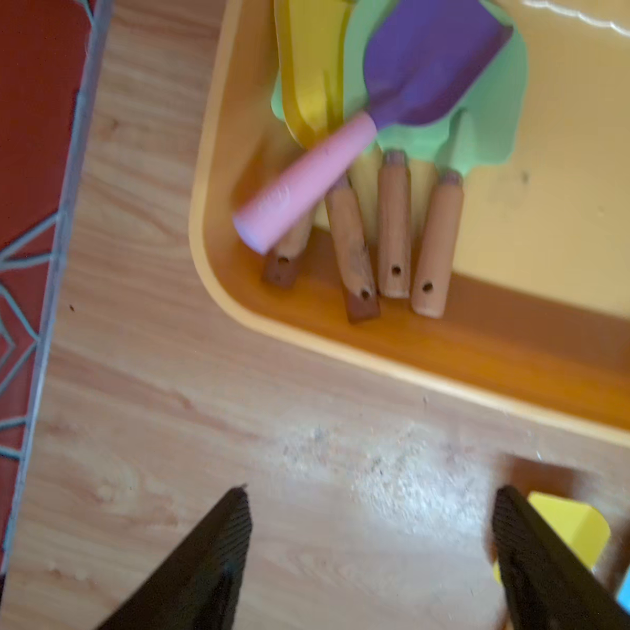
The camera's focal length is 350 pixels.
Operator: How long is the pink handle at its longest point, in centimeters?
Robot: 10.3
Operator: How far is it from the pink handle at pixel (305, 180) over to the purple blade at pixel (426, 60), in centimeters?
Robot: 10.7
